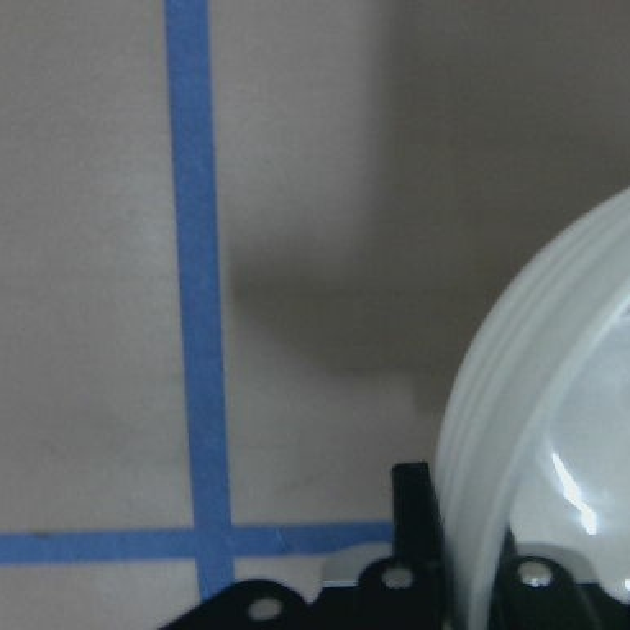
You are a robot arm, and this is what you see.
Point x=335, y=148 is 0.0 inches above the tabletop.
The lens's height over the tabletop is 7.4 inches.
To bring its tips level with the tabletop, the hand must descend 1.8 inches.
